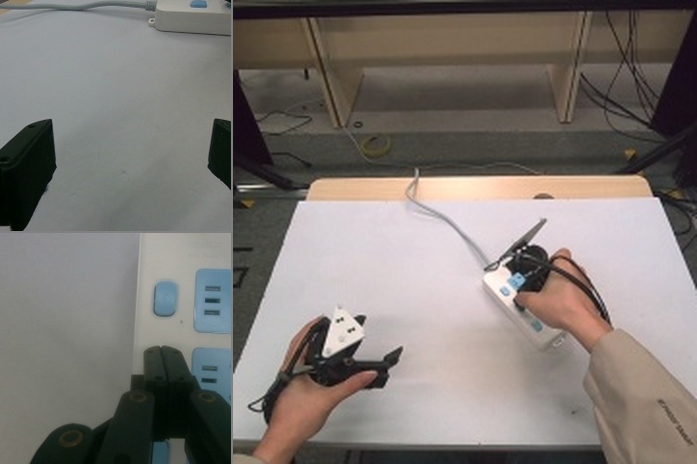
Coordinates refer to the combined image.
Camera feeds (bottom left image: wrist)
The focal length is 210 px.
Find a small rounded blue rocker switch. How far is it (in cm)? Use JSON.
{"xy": [166, 297], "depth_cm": 11.1}
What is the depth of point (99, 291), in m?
0.15
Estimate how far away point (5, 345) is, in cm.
15.2
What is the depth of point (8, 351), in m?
0.15
